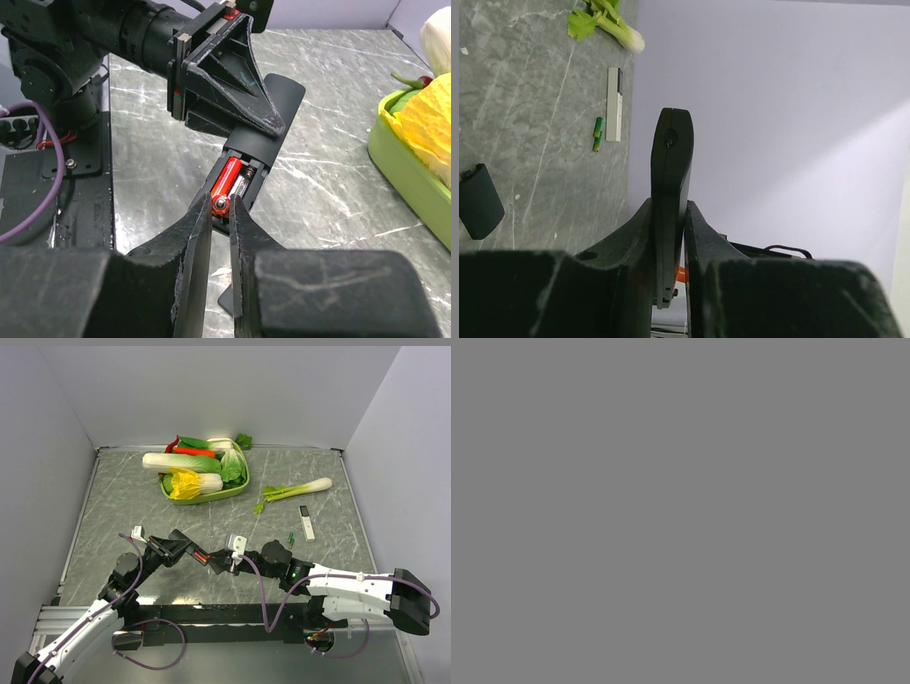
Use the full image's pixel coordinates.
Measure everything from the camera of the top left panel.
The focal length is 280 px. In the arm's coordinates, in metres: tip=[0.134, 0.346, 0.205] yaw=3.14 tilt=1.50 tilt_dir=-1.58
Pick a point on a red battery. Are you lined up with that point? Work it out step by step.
Red battery: at (226, 185)
Where the gripper would land if it went straight down: (219, 206)
Gap right in the picture ≈ 0.005 m
Gap up in the picture ≈ 0.023 m
Picture right, in the arm's axes = (cos(yaw), sin(yaw)) = (cos(3.14), sin(3.14)) = (-1.000, 0.002)
Picture up, in the arm's axes = (-sin(yaw), cos(yaw)) = (-0.002, -1.000)
Move = gap right · picture right + gap up · picture up = 0.005 · (-1.000, 0.002) + 0.023 · (-0.002, -1.000) = (-0.005, -0.023) m
New position = tip + move = (0.134, 0.346) + (-0.005, -0.023) = (0.129, 0.323) m
Length of the move = √((-0.005)² + (-0.023)²) = 0.024 m
Lined up (within 0.02 m)? 0.024 ≥ 0.02, so no
